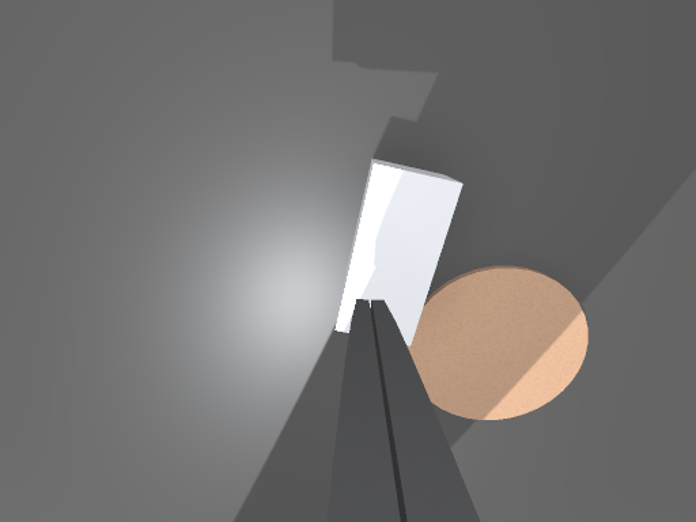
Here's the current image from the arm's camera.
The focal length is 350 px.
Query: distance between the block at x=397, y=242 and the coaster at x=499, y=343? No need to be exact.
Result: 99 mm
Query: how far apart point x=364, y=0 and point x=253, y=360
No need to be exact.
Result: 199 mm
Query: Could you estimate how far the block at x=397, y=242 is from the camera? No need to be exact.
Result: 150 mm
Query: What's the depth of the coaster at x=499, y=343 in this frame? No need to be exact.
Result: 200 mm
Query: Find the real distance, not the image one, between point x=522, y=95 and point x=192, y=347. No need to be exact.
Result: 226 mm
Query: Measure point x=216, y=453 to point x=37, y=498, straight line. No need to be exact.
Result: 157 mm
Query: I want the depth gap: how far behind point x=364, y=0 is point x=666, y=437? No need to be exact.
Result: 70 mm
